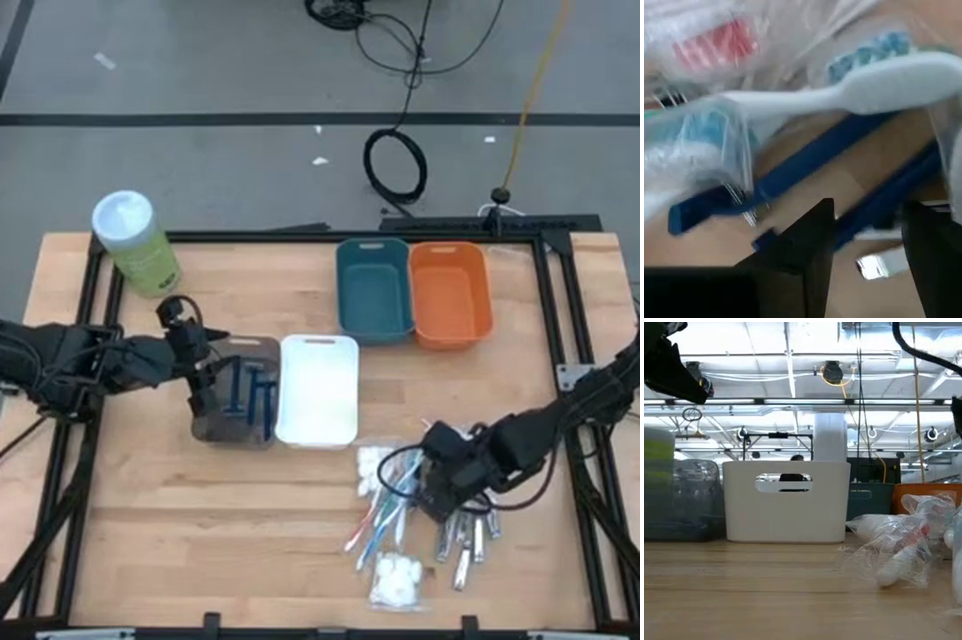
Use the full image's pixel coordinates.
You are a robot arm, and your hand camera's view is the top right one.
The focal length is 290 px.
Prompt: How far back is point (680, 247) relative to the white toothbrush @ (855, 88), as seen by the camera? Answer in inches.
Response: Around 3 inches deeper.

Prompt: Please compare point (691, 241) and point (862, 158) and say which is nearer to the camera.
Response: Looks like point (862, 158).

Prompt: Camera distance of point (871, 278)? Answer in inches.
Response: Approximately 5 inches.

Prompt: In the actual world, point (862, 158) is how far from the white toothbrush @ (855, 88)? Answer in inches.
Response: It's about 2 inches.

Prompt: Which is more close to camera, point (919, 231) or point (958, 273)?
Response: Looks like point (958, 273).

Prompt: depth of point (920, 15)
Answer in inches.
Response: Maybe 4 inches.

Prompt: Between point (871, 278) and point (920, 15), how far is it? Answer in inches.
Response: Straight line: 4 inches.

